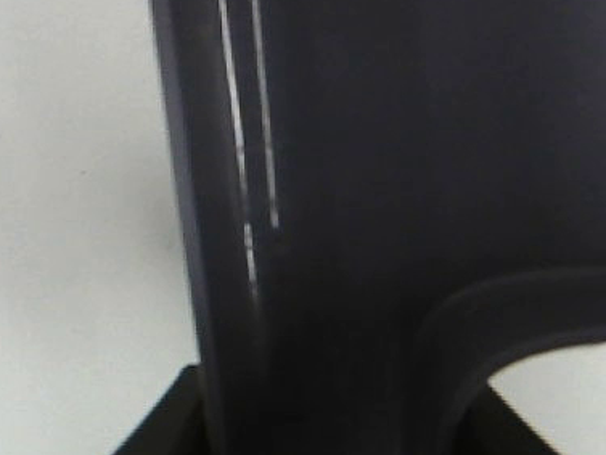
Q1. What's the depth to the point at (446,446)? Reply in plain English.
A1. Measured from the camera, the point at (446,446) is 10.4 centimetres away.

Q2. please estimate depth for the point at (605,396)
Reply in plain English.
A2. Relative to the camera, the point at (605,396) sits at a depth of 20.5 centimetres.

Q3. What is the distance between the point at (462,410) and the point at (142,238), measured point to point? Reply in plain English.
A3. Measured point to point, the point at (462,410) and the point at (142,238) are 11.5 centimetres apart.

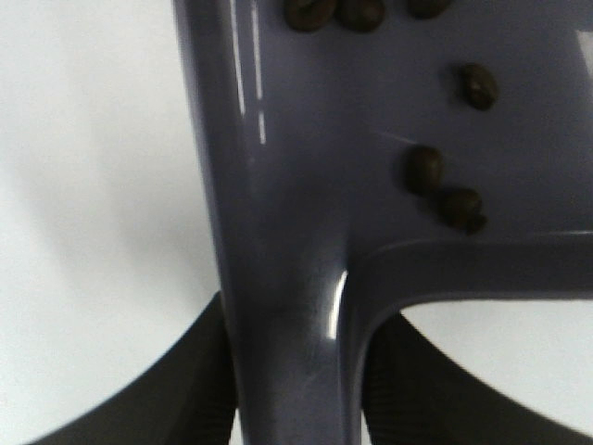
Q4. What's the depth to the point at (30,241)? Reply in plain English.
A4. Measured from the camera, the point at (30,241) is 15.5 centimetres away.

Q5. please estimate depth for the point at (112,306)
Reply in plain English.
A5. Relative to the camera, the point at (112,306) sits at a depth of 16.4 centimetres.

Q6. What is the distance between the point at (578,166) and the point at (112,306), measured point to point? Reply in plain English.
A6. Measured point to point, the point at (578,166) and the point at (112,306) are 15.6 centimetres apart.

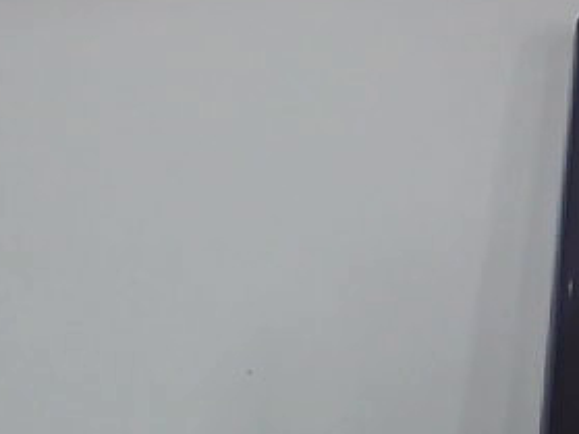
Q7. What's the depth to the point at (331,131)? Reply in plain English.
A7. Measured from the camera, the point at (331,131) is 52.7 centimetres away.

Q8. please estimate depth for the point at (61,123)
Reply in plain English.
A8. Relative to the camera, the point at (61,123) sits at a depth of 53.9 centimetres.

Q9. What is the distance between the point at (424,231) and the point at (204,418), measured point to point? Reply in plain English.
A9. Measured point to point, the point at (424,231) and the point at (204,418) are 13.4 centimetres apart.

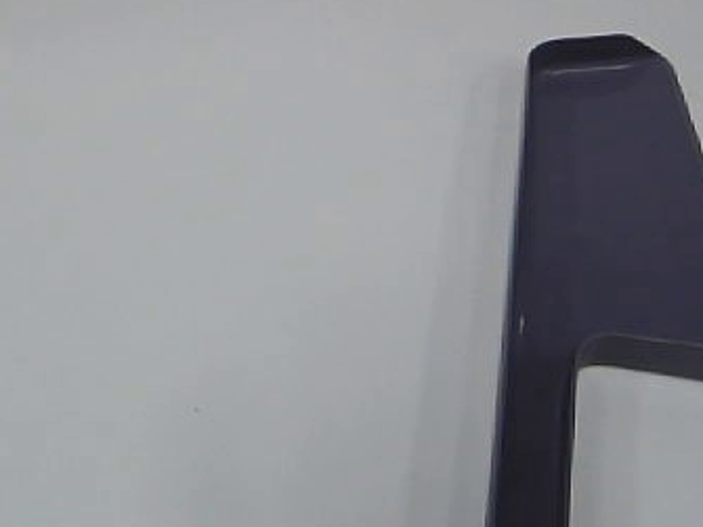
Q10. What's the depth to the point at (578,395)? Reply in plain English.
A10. Measured from the camera, the point at (578,395) is 44.0 centimetres away.

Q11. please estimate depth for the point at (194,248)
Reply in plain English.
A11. Relative to the camera, the point at (194,248) sits at a depth of 48.8 centimetres.

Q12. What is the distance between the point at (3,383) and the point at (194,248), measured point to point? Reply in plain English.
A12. Measured point to point, the point at (3,383) and the point at (194,248) are 10.5 centimetres apart.

